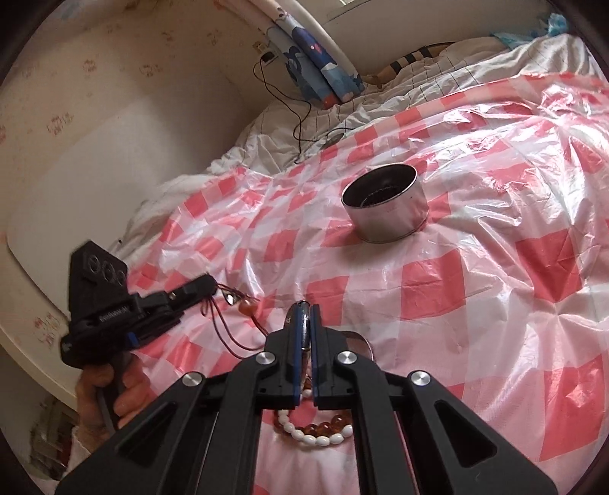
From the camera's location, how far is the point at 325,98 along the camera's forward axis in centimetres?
75.4

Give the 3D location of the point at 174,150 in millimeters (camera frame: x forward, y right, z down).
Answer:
(782, -537, -430)

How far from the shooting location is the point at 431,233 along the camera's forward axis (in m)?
0.206

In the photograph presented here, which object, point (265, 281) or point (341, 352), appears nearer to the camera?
point (341, 352)

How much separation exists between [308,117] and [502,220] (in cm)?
82.2

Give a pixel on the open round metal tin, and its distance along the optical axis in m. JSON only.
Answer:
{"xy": [385, 205], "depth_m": 0.220}

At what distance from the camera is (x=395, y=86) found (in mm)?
626

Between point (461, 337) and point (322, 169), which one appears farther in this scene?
point (322, 169)

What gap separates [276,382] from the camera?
7.1 cm

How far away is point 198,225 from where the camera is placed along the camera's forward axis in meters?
0.487

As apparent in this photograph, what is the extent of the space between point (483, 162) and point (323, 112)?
0.702 metres

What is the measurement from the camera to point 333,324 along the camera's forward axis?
0.212 meters

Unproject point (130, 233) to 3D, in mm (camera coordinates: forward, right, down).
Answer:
(468, -439, -56)

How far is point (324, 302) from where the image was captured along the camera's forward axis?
0.770 feet

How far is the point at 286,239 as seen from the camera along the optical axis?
14.46 inches

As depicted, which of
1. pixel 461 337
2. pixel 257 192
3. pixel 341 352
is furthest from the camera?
pixel 257 192

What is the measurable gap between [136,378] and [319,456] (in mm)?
177

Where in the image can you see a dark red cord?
(219, 313)

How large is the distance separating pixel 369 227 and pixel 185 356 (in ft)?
1.052
